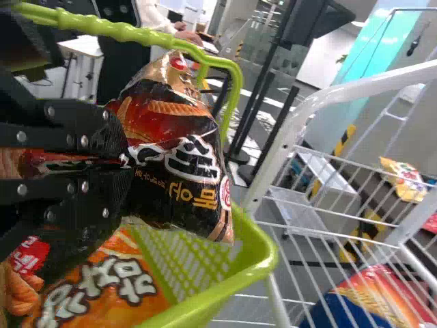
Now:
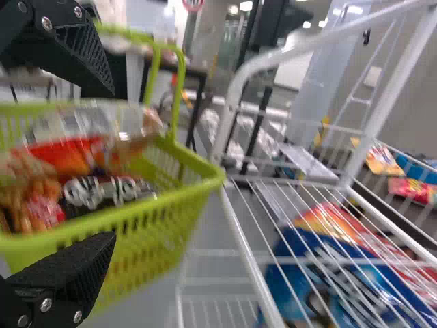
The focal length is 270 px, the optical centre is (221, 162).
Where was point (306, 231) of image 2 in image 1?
[355, 305]
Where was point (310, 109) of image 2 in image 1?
[335, 116]
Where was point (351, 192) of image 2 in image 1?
[404, 251]
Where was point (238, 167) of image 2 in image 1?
[251, 162]
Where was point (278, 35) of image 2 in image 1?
[314, 36]
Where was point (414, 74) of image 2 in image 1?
out of view
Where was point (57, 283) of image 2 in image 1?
on the gripper
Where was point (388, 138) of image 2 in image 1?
[418, 160]
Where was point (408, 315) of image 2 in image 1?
out of view
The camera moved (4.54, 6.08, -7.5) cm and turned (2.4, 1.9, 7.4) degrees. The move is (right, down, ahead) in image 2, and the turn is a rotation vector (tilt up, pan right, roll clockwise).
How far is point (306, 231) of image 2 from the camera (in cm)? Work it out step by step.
In image 1: (355, 305)
Lens distortion: small
Corrected for the turn = (355, 305) rotated by (-2.4, -1.9, -7.4) degrees = (365, 299)
Shift in y = 299 - 231 = 68 px
Pixels from centre = 299 - 162 = 137 px
Depth = (focal length × move down - pixels from centre × move ahead) / shift = (270 × 6.08 - 137 × (-7.5)) / 68 = (1641.6 - (-1027.5)) / 68 = 2669.1 / 68 = 39.3 cm
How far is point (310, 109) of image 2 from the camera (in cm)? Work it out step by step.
In image 1: (335, 116)
Lens distortion: small
Corrected for the turn = (335, 116) rotated by (-2.4, -1.9, -7.4) degrees = (318, 115)
Shift in x = 318 - 310 = 8 px, too small to triangulate
Estimated depth ≈ 241.2 cm
